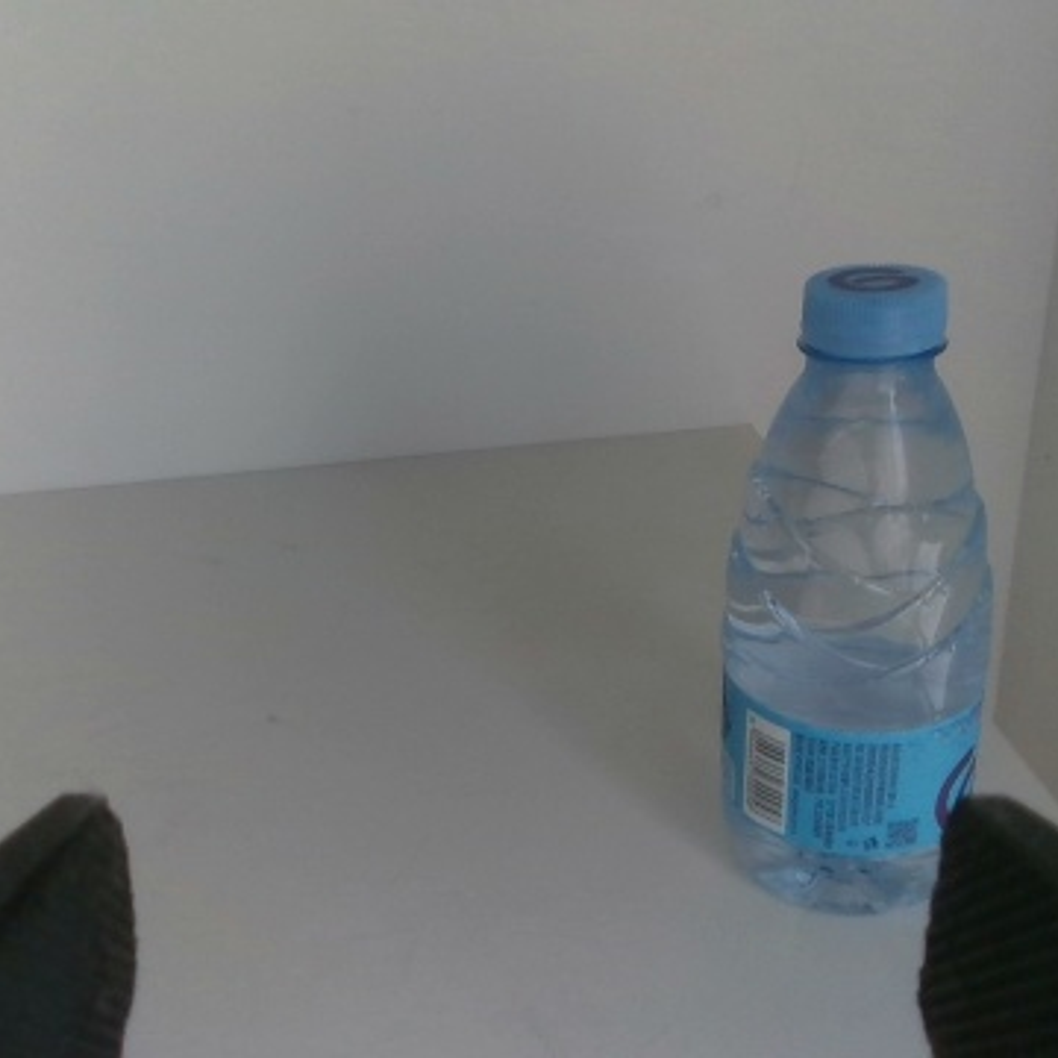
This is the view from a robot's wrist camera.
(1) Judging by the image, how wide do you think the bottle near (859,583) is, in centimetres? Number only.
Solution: 6.2
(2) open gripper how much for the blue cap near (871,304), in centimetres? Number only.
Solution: 3.1
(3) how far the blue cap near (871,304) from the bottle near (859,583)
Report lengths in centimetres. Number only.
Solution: 6.5
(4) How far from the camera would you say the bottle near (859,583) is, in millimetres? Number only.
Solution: 315
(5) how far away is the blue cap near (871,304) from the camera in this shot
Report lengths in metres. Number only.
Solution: 0.299
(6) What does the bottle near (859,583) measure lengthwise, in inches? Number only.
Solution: 6.5
